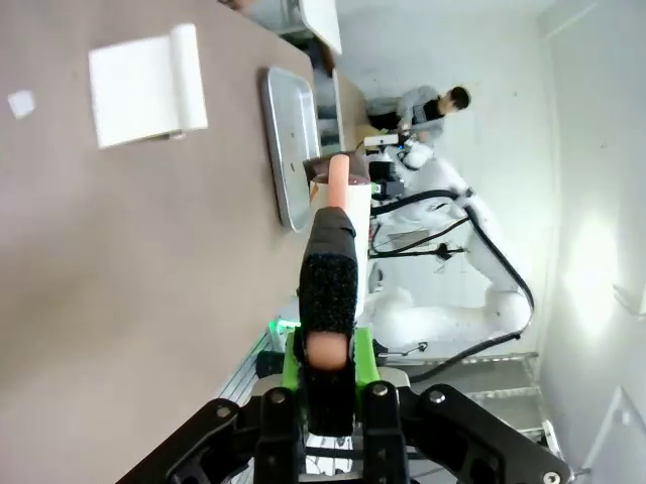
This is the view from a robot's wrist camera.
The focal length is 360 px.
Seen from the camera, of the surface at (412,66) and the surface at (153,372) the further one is the surface at (412,66).
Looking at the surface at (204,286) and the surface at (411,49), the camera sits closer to the surface at (204,286).
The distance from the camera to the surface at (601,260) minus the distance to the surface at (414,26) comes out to -0.89 metres.
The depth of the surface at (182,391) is 0.42 metres.
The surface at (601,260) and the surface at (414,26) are 3.19 metres apart.
